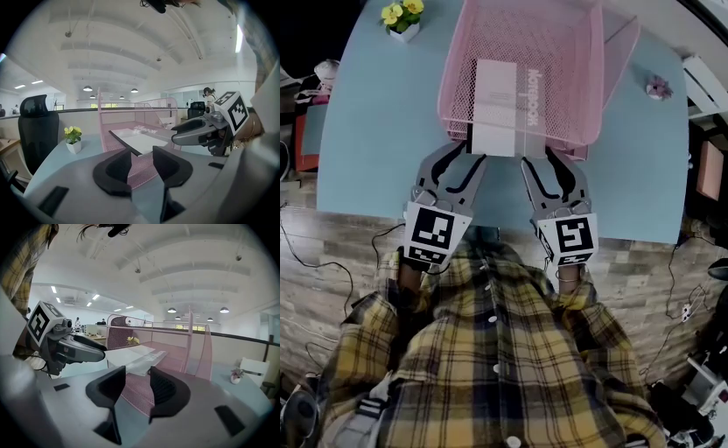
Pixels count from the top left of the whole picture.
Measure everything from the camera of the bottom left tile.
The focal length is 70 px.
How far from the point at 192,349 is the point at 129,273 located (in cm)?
363.7

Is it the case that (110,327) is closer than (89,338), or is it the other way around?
(89,338)

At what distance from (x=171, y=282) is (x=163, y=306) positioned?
1.97m

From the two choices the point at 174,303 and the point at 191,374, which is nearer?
the point at 191,374

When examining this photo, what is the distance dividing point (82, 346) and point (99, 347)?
5.7 centimetres

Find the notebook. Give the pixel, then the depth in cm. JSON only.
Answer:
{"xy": [130, 356], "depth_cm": 15.7}

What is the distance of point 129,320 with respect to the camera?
28.3 cm

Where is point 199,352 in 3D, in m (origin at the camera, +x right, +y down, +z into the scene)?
(0.507, 0.148, 0.464)

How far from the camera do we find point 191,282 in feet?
7.11

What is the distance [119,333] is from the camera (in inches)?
9.98

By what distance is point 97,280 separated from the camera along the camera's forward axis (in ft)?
5.75

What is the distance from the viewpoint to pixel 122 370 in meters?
0.09

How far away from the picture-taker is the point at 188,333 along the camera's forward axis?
7.4 cm

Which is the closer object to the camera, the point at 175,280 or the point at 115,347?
the point at 115,347

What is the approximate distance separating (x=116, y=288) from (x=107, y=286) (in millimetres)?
391

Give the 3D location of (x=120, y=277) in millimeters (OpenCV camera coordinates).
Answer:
(-823, -2505, 2266)

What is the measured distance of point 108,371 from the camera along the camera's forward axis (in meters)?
0.07

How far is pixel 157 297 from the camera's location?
152.38 inches
